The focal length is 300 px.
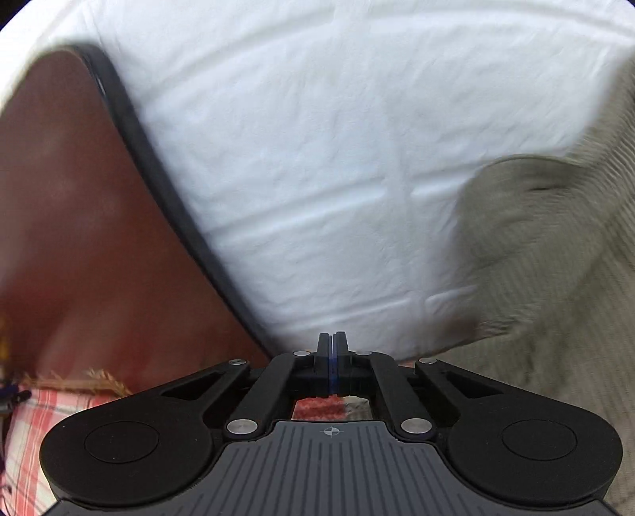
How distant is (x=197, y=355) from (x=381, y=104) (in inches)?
7.11

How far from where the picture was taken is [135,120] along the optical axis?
0.092 metres

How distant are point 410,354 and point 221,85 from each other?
0.667 ft

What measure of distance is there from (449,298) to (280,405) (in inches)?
5.22

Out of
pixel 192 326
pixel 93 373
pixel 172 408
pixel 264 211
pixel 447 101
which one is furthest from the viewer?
pixel 93 373

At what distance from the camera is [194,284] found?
0.139 meters

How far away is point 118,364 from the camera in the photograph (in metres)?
0.194

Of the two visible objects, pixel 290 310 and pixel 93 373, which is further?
pixel 93 373

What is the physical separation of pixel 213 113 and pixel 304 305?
0.378 feet

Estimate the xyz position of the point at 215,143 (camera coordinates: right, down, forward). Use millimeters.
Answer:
(-48, -52, 109)

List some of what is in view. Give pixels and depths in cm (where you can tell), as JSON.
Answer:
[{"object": "white brick-textured wall", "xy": [318, 158], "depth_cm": 11.6}, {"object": "dark brown headboard", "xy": [79, 238], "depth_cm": 11.6}, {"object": "olive ribbed garment", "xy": [536, 278]}]

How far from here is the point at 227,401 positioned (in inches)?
2.91

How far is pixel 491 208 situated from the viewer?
12.5 cm

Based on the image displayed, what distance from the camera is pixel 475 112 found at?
0.332ft

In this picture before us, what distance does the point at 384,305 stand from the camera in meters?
0.174

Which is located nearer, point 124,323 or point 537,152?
point 537,152

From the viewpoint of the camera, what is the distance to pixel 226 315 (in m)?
0.153

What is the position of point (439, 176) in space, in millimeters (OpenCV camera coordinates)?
(49, -41, 121)
